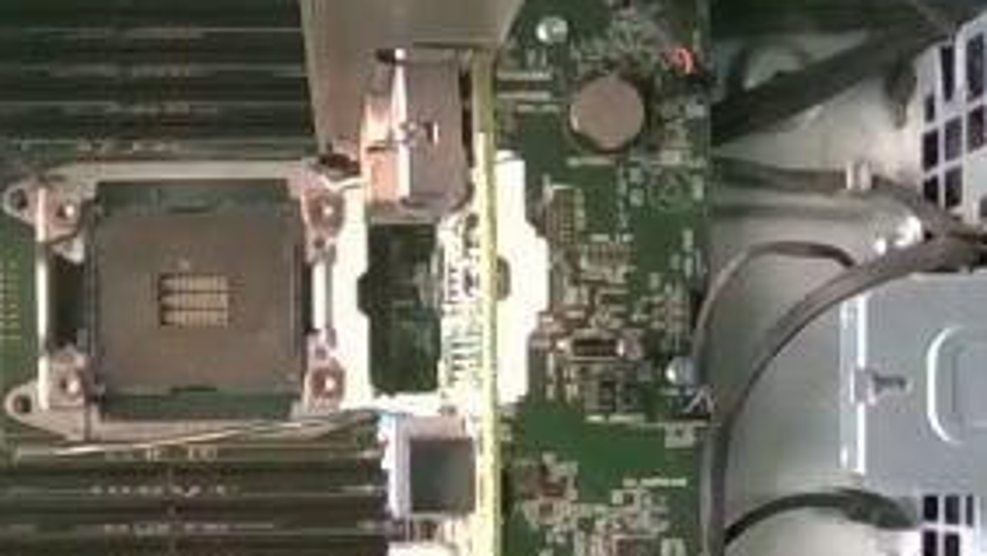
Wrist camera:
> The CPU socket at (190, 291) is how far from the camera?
about 377 mm
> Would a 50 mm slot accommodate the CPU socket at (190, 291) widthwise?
nope
